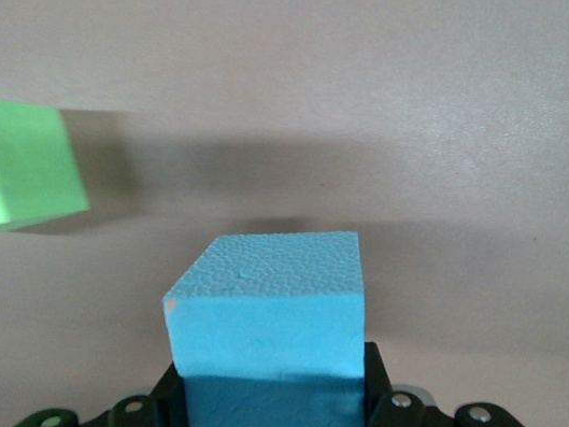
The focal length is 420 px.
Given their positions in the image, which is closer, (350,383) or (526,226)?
(350,383)

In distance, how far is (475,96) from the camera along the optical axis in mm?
202

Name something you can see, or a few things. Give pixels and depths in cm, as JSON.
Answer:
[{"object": "light blue block", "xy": [266, 351], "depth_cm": 12.0}]

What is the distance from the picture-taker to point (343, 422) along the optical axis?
0.123 meters

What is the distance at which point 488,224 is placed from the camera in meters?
0.211

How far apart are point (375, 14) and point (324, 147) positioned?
0.234 ft

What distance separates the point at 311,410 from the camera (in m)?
0.123

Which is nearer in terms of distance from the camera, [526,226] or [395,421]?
[395,421]

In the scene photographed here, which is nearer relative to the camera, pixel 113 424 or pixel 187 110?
pixel 113 424

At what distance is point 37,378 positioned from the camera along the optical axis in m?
0.270

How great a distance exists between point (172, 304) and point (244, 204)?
11.5 centimetres

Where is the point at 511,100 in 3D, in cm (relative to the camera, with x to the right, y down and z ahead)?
(11.3, -5.6, 20.0)

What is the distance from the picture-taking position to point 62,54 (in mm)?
235

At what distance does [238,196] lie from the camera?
231mm

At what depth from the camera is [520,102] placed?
0.654 feet

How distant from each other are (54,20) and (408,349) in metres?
0.266

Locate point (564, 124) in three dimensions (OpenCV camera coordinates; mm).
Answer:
(139, -44, 197)

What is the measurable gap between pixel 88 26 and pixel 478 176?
0.223 m
